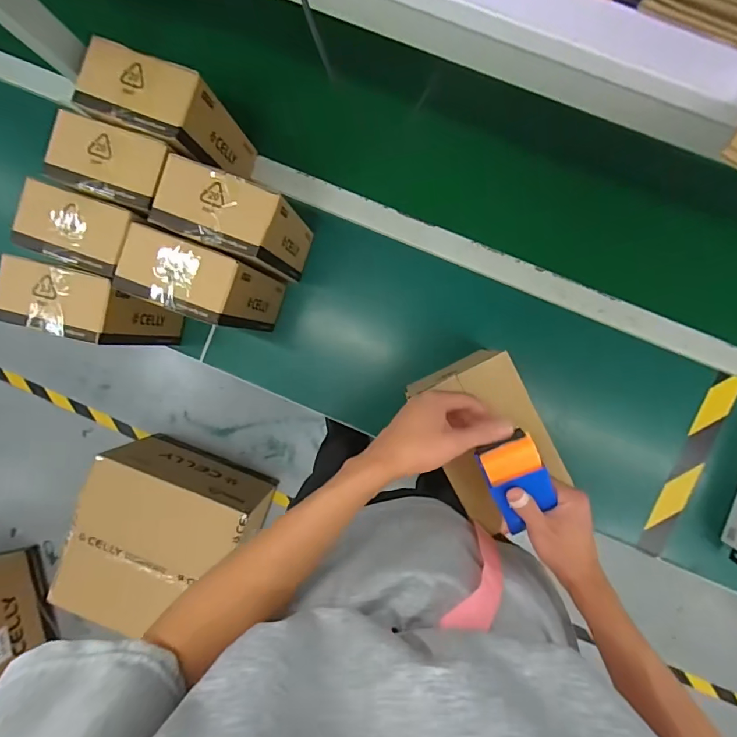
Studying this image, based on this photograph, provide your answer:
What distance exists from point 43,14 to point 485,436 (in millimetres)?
662

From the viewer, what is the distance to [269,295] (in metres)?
0.662

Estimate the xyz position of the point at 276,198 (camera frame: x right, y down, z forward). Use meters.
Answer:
(-0.106, -0.196, 0.523)

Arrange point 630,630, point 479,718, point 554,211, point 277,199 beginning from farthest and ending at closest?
point 554,211, point 277,199, point 630,630, point 479,718

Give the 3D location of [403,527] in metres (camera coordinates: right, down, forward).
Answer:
(0.037, 0.172, 0.491)

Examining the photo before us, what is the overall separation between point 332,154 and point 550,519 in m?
0.769

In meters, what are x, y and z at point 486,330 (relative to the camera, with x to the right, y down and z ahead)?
(0.252, -0.081, 0.969)

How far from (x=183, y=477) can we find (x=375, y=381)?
2.233ft

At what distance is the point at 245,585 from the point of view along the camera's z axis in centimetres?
35.5

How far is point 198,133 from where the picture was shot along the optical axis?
0.558 m

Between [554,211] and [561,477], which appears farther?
[554,211]

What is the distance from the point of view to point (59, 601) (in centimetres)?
133.7

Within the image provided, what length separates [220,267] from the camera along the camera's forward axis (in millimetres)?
531

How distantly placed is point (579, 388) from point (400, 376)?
375 millimetres

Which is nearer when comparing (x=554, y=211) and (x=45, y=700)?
(x=45, y=700)

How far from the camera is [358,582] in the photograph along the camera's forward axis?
41.2 cm

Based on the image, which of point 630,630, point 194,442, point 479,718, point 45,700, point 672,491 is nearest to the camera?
point 479,718

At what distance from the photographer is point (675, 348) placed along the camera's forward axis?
689 millimetres

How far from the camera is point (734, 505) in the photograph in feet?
2.280

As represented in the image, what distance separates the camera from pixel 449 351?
101.1 cm

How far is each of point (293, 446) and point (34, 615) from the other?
1134mm

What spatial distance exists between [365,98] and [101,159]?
50.1cm

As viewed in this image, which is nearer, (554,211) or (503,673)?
(503,673)
